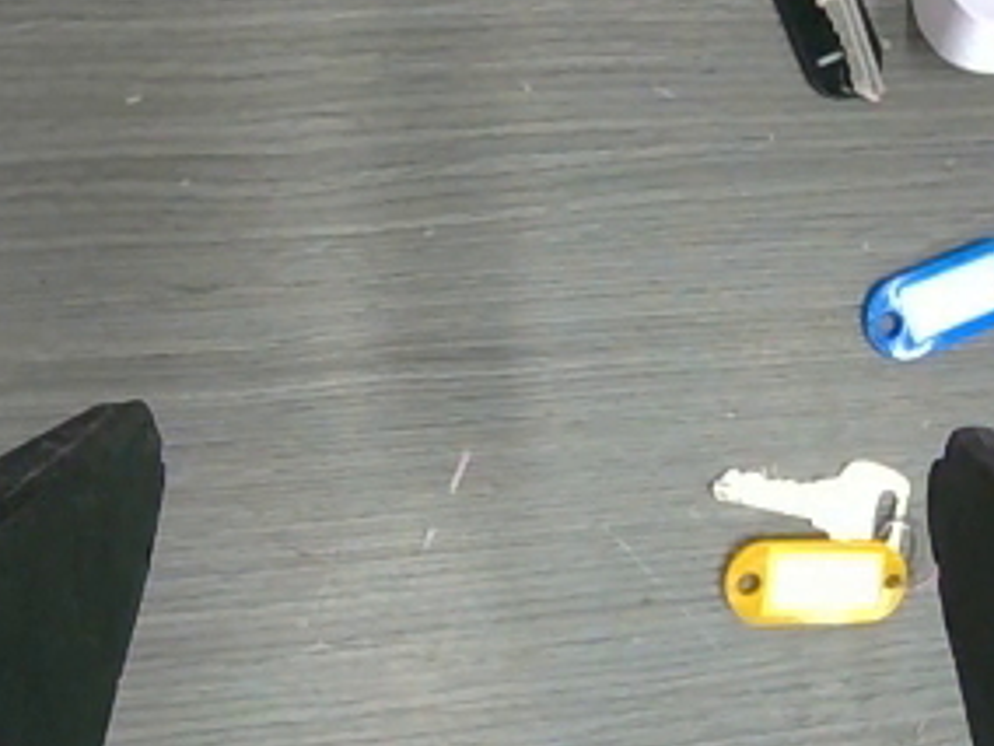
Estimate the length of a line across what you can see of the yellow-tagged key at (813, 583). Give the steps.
Actual size ≈ 4.8 cm
Opposite edges: (726, 583), (908, 583)
Size in pixels = 908 − 726 = 182 px
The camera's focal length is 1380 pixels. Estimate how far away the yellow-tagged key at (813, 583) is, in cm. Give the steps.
Depth = focal length × actual size ÷ size in pixels = 1380 × 4.8 ÷ 182 = 36.4 cm
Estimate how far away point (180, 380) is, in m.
0.317
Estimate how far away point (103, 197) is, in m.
0.314
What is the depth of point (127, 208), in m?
0.315
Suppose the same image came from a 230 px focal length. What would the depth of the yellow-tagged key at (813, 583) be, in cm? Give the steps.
Depth = focal length × actual size ÷ size in pixels = 230 × 4.8 ÷ 182 = 6.1 cm
